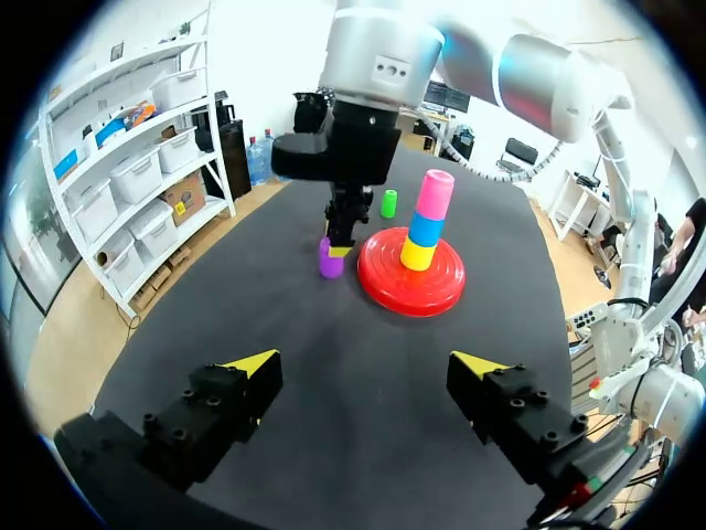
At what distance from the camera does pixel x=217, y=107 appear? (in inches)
46.6 in
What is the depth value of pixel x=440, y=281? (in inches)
12.8 in
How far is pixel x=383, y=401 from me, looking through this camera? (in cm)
22.7 cm
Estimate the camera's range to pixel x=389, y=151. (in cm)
19.5 cm
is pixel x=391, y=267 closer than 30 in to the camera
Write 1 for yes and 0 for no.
1
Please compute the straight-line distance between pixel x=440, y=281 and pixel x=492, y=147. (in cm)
255.5 cm
